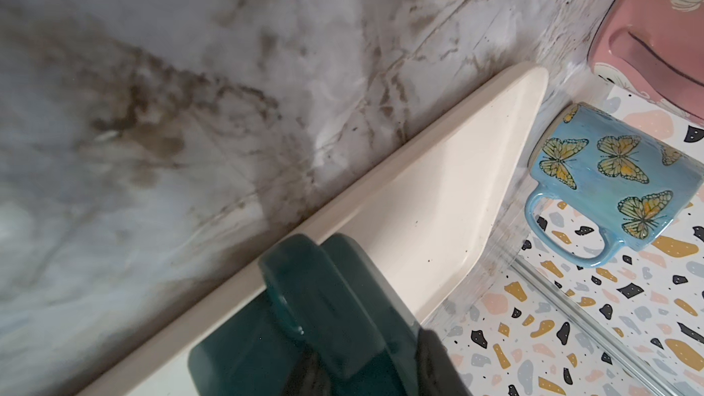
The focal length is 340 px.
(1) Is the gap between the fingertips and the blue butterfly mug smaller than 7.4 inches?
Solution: nope
